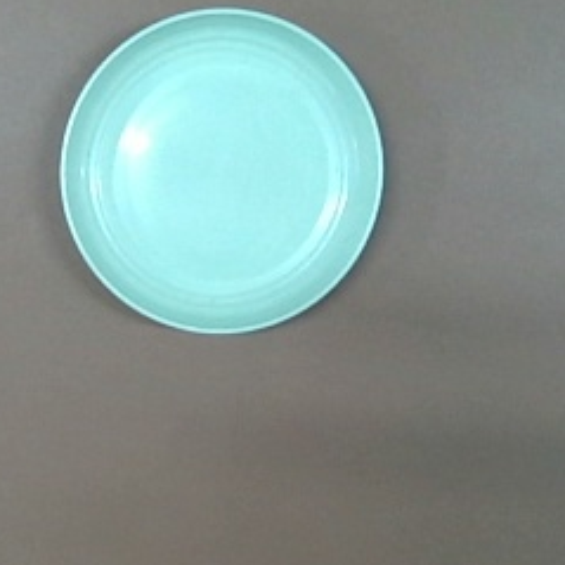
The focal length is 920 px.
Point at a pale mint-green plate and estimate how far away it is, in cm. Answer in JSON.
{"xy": [221, 152], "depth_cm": 58.4}
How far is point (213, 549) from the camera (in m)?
0.630
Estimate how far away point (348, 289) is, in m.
0.600
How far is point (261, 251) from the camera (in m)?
0.591
